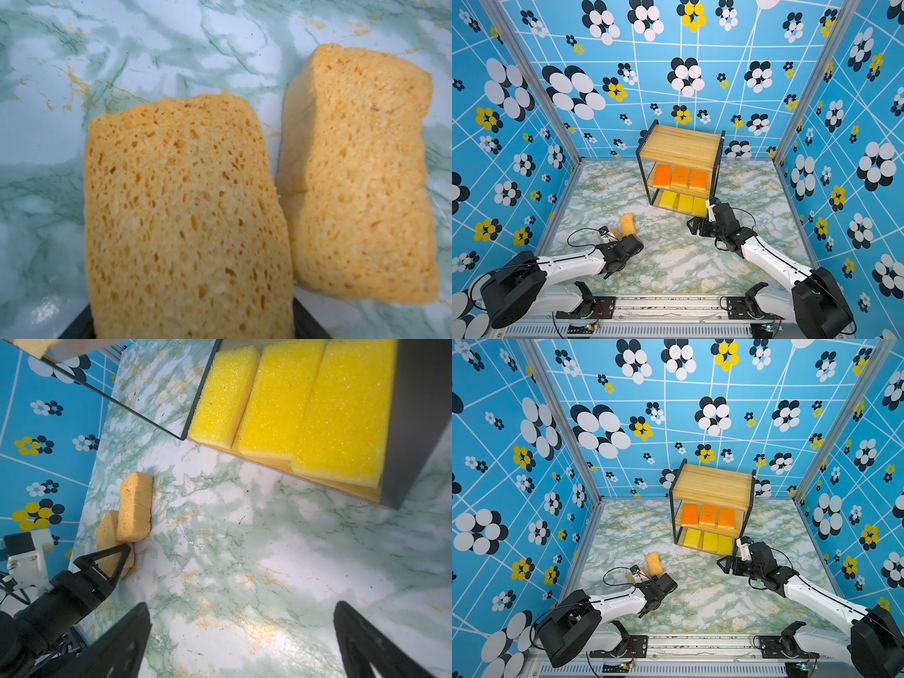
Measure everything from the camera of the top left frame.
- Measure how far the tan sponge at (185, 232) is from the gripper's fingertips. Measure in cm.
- 3.8 cm
